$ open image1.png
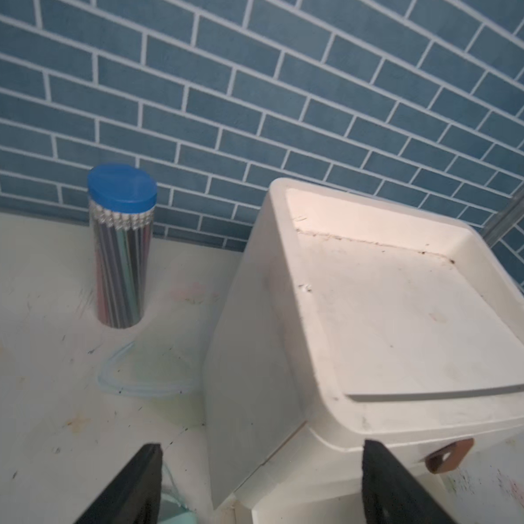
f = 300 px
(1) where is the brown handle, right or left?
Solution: right
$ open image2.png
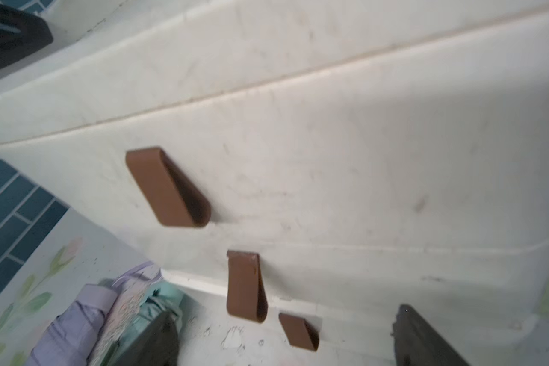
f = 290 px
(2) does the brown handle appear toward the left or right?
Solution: left
